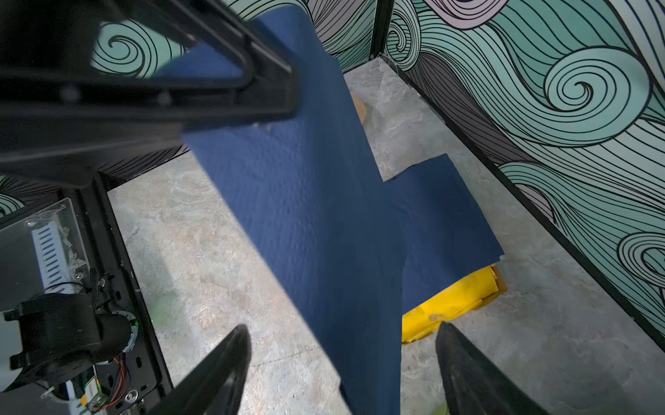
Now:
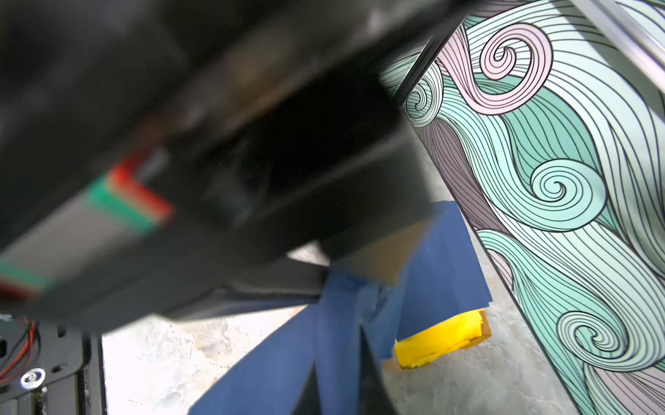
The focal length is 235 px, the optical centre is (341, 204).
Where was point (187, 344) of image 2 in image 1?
hidden
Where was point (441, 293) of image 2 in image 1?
[442, 259]
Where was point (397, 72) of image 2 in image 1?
[364, 19]
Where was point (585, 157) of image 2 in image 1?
[609, 37]
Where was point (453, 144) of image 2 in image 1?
[447, 76]
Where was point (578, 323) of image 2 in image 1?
[644, 246]
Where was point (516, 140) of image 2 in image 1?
[514, 47]
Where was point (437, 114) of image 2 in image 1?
[421, 48]
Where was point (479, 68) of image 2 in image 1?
out of view
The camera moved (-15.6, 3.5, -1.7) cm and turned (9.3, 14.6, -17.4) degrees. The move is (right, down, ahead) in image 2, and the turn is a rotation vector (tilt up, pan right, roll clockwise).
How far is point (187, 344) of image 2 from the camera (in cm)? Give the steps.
Same point in image 1: hidden, so can't triangulate
Depth by eye ≈ 29.3 cm
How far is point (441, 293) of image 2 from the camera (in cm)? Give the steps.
Same point in image 1: (442, 259)
Lens distortion: small
Corrected for the turn = (442, 259) rotated by (-9.3, -14.6, 17.4) degrees = (355, 315)
Disparity in x = 355 − 441 = -86 px
Pixels from centre = 355 − 341 = 14 px
Depth = (focal length × move right − pixels from centre × move ahead) / disparity = (235 × (-15.6) − 14 × (-1.7)) / (-86) = (-3666 − (-23.8)) / (-86) = -3642.2 / (-86) = 42.4 cm
